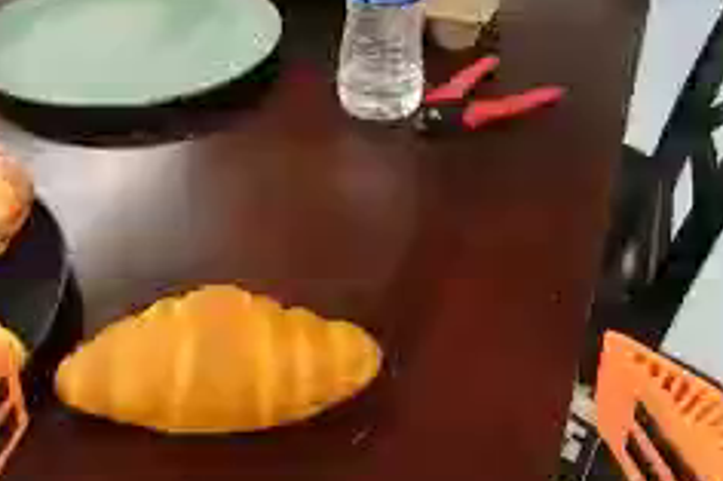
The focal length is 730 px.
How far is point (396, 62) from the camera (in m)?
0.505
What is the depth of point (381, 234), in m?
0.433
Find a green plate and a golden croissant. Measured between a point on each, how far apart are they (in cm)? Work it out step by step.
Green plate: pixel (133, 41), depth ≈ 63.2 cm
Golden croissant: pixel (212, 363), depth ≈ 30.6 cm
Difference in the image plane ≈ 23.6 cm
Depth difference = 63.2 − 30.6 = 32.6 cm
Total distance = √(difference in the image plane² + depth difference²) = √(23.6² + 32.6²) = 40.2 cm
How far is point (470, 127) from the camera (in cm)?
52.1
